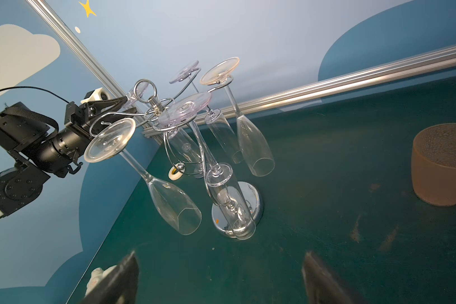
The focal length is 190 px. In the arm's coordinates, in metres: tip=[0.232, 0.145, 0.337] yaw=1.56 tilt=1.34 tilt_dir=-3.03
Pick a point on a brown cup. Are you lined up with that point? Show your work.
Brown cup: at (434, 164)
Where the gripper would land if lowered straight down: below the picture
Error right in the picture ≈ 0.227 m
Error up in the picture ≈ 0.143 m
Picture right, in the arm's axes = (cos(yaw), sin(yaw)) = (cos(1.56), sin(1.56)) = (0.011, 1.000)
Picture up, in the arm's axes = (-sin(yaw), cos(yaw)) = (-1.000, 0.011)
Move = error right × picture right + error up × picture up = 0.227 × (0.011, 1.000) + 0.143 × (-1.000, 0.011) = (-0.141, 0.229) m
Goal = tip + move = (0.232, 0.145) + (-0.141, 0.229) = (0.091, 0.374) m
Length of the move = √((-0.141)² + 0.229²) = 0.269 m
Lined up (within 0.02 m)? 0.269 ≥ 0.02, so no
